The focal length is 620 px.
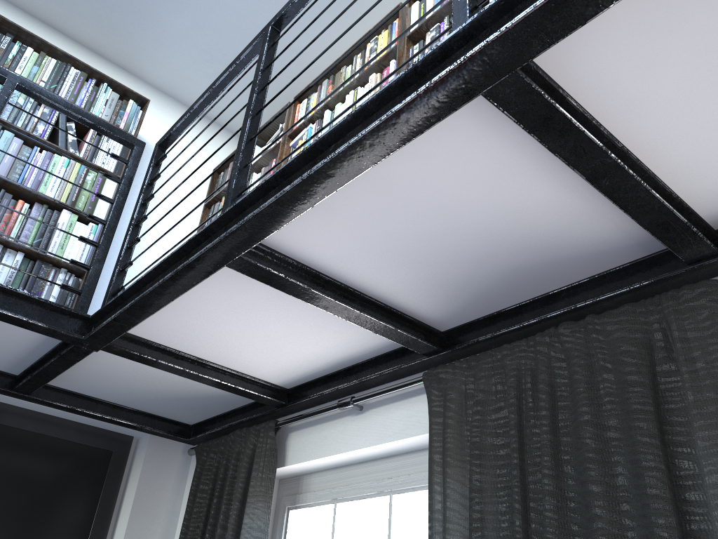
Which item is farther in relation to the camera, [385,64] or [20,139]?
[20,139]

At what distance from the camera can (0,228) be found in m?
2.80

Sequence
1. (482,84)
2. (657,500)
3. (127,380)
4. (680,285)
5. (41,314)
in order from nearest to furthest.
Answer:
1. (482,84)
2. (657,500)
3. (680,285)
4. (41,314)
5. (127,380)

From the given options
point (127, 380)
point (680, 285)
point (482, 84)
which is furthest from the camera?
point (127, 380)

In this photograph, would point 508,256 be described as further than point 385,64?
No

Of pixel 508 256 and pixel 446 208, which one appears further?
pixel 508 256

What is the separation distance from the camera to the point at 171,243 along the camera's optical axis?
3.66m

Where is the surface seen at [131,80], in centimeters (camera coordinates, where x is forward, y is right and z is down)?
(392, -143, -103)

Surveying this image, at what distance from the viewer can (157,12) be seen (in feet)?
11.6

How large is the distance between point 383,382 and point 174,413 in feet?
4.32

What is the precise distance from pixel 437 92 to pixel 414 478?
1535 millimetres

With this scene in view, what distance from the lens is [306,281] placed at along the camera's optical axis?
1805mm

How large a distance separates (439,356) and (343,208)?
2.53ft

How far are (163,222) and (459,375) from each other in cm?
235

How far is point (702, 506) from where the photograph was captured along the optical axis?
4.24 ft

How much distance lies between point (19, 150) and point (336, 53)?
178 cm

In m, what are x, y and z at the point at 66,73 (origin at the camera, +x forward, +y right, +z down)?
(3.31, -1.56, -0.91)

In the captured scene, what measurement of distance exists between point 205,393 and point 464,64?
2187mm

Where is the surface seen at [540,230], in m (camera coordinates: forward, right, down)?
(1.56, 0.46, -0.04)

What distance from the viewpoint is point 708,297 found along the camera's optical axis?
1432mm

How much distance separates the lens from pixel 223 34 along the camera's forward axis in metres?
3.62

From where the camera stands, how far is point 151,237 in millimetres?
3592

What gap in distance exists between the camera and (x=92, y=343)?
2200mm
